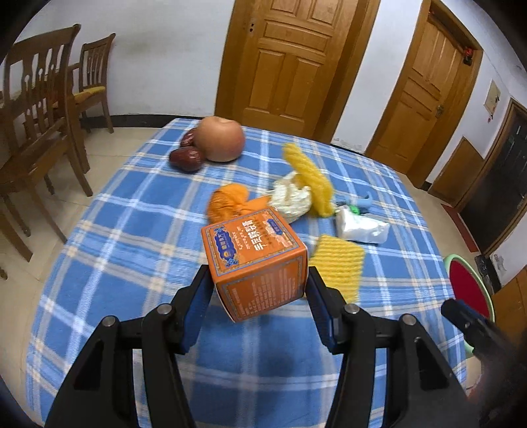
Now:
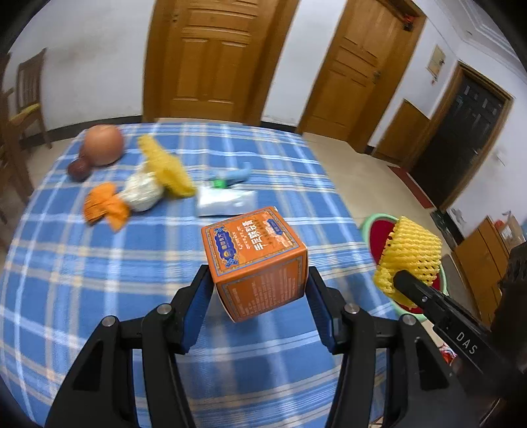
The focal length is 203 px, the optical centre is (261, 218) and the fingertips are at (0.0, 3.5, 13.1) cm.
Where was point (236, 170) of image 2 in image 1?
[359, 197]
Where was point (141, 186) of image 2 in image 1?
[300, 199]
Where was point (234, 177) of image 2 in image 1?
[364, 205]
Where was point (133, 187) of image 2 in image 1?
[287, 198]
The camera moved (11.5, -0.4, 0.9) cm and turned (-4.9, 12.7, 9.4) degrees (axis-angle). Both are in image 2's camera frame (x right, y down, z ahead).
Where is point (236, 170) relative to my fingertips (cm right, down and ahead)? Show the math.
In image 1: (359, 197)
Lens distortion: too large to triangulate
Depth by eye ≈ 28.6 cm
Right of the camera = (x - centre x) · depth / focal length = (236 - 261) · 28.6 / 203 = -3.5 cm
Down from the camera = (y - centre y) · depth / focal length = (170 - 218) · 28.6 / 203 = -6.8 cm
From the fingertips = (right, down, depth) - fingertips = (-3.5, -6.8, 28.6) - (0.0, 3.5, 13.1) = (-3.5, -10.3, 15.5) cm
Is that point where the fingertips would close? no
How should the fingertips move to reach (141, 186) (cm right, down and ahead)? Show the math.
In image 1: (300, 199)
Lens distortion: too large to triangulate
Depth by eye ≈ 18.5 cm
Right of the camera ≈ -12.6 cm
Down from the camera ≈ -3.3 cm
From the fingertips = (right, down, depth) - fingertips = (-12.6, -3.3, 18.5) - (0.0, 3.5, 13.1) = (-12.6, -6.8, 5.4) cm
Is that point where the fingertips would close? no
